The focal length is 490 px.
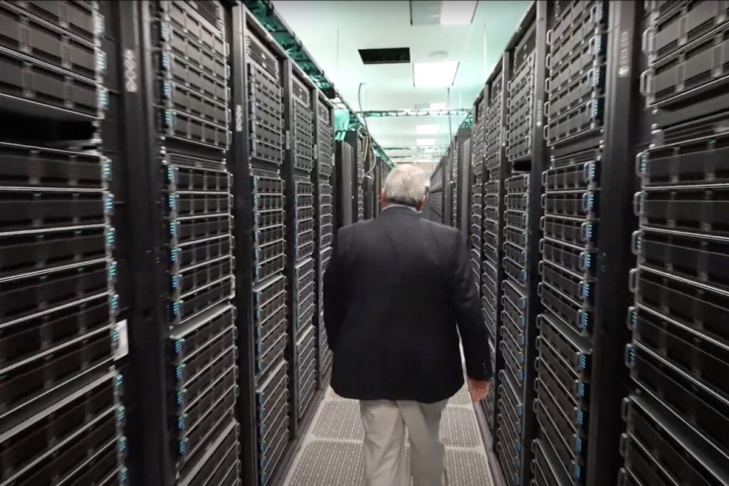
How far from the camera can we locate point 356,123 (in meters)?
6.34

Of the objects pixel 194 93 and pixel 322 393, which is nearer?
pixel 194 93

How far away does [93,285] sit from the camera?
4.05 feet

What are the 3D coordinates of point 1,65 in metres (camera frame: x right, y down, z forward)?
(-0.71, -0.35, 0.96)

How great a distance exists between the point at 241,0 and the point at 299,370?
2181 mm

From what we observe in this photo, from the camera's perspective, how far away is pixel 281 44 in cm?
304

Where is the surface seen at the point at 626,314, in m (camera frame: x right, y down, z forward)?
(0.74, 0.20, 1.38)

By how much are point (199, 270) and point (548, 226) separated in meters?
1.36

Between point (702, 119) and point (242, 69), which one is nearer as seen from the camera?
point (702, 119)

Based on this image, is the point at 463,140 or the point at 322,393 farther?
the point at 463,140

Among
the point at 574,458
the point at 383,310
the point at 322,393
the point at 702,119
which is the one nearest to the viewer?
the point at 702,119

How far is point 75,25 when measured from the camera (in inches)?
45.6

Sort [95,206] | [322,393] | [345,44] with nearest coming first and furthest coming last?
[95,206], [322,393], [345,44]

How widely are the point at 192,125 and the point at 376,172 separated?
917cm

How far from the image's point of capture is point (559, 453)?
178cm

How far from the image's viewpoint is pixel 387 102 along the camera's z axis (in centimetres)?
892

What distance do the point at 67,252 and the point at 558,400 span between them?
5.37 feet

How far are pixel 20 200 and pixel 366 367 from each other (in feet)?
4.44

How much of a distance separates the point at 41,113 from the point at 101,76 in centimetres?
24

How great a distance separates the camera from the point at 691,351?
104 centimetres

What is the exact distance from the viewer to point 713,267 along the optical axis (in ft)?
3.18

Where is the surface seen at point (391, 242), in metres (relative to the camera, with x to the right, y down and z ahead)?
(0.11, 0.00, 1.97)

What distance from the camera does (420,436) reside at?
2.10m
